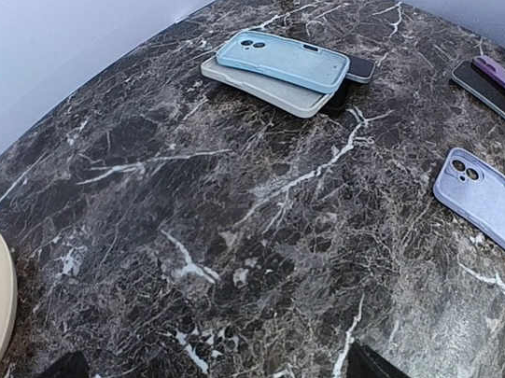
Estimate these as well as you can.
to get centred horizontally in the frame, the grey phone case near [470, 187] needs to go left.
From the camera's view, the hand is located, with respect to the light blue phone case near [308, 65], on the left.
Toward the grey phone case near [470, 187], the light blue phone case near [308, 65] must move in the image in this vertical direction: down.
